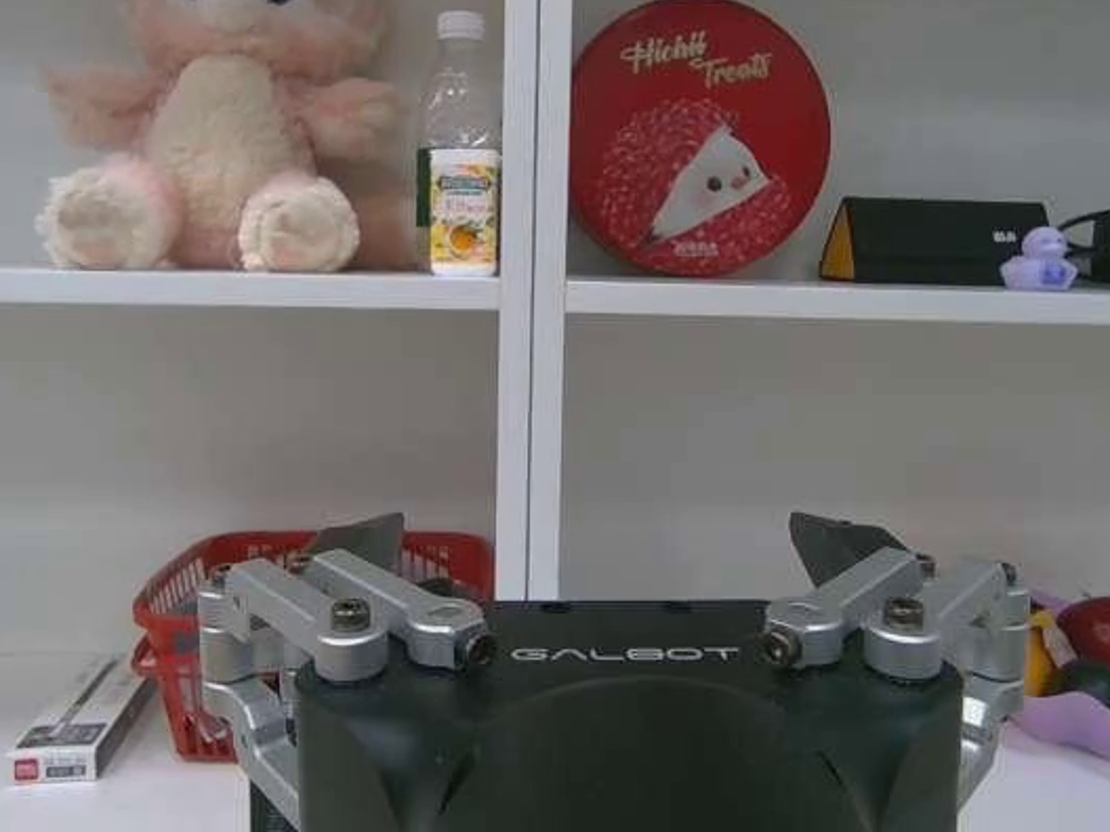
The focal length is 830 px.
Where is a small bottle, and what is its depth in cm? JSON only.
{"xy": [461, 116], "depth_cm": 56.2}
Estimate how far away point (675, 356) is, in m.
0.737
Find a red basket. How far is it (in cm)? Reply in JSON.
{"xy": [434, 553], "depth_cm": 72.6}
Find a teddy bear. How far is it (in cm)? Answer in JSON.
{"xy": [247, 139], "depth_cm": 57.2}
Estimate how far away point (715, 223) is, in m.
0.647
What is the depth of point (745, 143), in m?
0.643
